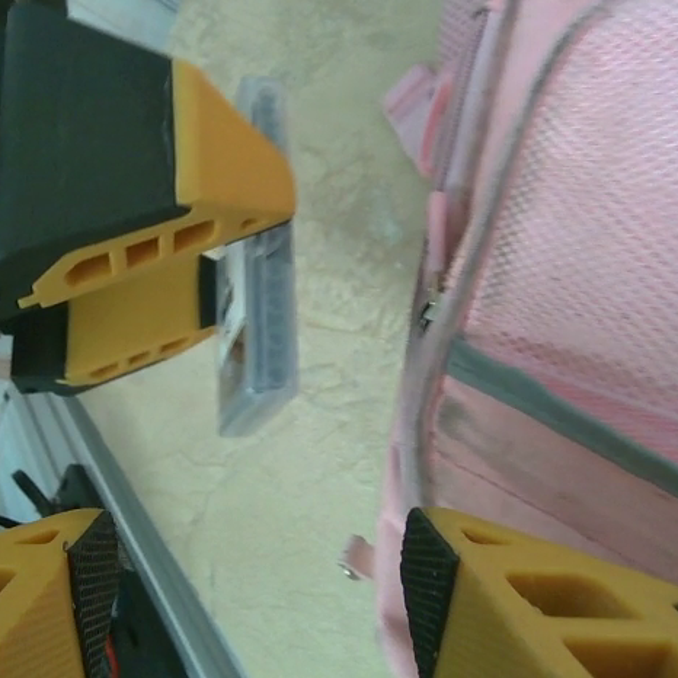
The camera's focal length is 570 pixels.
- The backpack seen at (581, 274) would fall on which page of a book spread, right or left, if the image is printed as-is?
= right
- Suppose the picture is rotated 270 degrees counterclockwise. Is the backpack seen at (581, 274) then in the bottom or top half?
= bottom
